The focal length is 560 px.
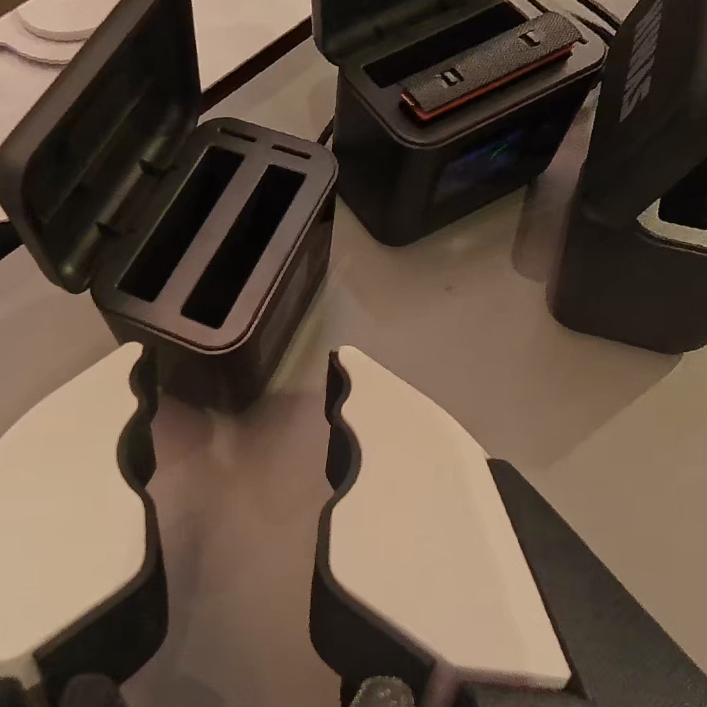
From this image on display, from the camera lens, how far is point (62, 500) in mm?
74

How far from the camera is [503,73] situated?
18.0 centimetres

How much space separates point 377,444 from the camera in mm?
96

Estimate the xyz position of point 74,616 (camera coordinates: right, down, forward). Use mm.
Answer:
(-33, 31, 59)

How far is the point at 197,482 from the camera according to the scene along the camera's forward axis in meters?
0.169

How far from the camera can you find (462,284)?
21.4 cm

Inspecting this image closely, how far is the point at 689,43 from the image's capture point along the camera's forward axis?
0.146 meters

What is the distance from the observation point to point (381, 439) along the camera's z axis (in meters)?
0.098

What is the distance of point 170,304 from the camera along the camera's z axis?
0.462 ft

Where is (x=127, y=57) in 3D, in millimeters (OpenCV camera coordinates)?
(-56, -70, 132)

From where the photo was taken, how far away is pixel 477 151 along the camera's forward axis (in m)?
0.190
